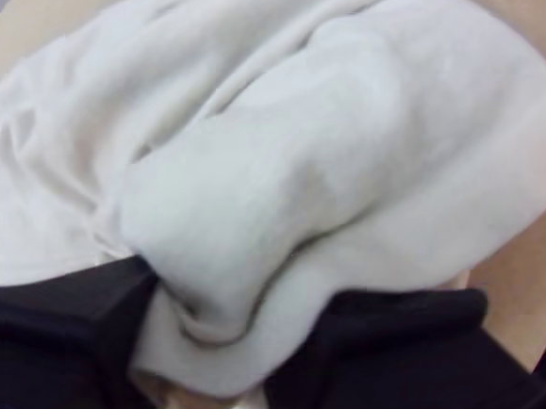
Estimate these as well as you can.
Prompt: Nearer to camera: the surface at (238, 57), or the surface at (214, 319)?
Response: The surface at (214, 319)

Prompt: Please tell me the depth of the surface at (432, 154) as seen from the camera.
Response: 8.4 cm

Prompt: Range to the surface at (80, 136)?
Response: 10.2 cm

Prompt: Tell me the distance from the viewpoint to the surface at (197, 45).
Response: 9.7 cm

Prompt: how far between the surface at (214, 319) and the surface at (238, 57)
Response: 7.9 cm

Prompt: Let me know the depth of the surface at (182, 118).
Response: 9.8 cm

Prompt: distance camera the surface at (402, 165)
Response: 8.3 cm

